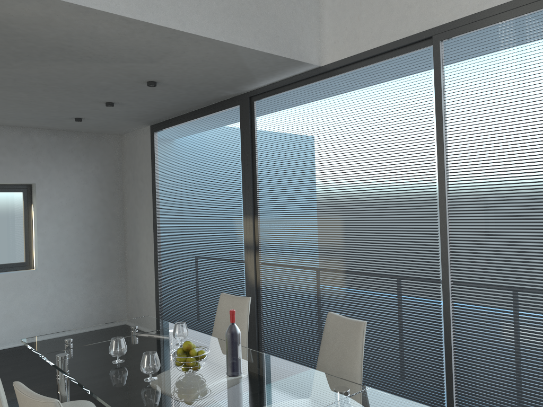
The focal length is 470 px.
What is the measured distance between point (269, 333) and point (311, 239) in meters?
1.03

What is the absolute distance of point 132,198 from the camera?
6470 mm

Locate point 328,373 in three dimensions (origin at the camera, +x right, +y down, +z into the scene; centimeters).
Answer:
(31, 93, 256)

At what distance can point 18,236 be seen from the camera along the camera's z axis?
6008 millimetres

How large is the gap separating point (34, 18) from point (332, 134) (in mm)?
2175

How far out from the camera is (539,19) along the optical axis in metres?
2.56

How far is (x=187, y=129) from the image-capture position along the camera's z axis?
17.6ft

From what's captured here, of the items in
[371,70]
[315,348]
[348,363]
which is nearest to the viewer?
[348,363]

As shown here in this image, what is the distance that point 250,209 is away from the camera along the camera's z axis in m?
4.50

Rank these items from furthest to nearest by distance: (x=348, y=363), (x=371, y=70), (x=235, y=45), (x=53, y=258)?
(x=53, y=258) > (x=371, y=70) > (x=235, y=45) > (x=348, y=363)

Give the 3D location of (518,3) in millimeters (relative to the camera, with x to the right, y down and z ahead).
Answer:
(1385, -1121, 2634)

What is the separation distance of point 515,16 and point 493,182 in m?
0.94

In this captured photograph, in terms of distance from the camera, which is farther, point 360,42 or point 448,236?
point 360,42

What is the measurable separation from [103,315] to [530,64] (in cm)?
586

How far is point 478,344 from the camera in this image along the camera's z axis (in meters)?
2.84

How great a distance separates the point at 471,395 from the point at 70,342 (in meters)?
2.57

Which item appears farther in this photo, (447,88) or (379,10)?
(379,10)

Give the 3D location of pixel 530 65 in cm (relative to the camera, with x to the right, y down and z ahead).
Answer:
(142, -76, 259)

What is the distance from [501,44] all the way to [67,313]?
579 cm

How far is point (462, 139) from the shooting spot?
290 cm

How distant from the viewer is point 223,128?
4840 millimetres

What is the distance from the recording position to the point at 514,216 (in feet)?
8.73

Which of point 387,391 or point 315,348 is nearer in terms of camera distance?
point 387,391
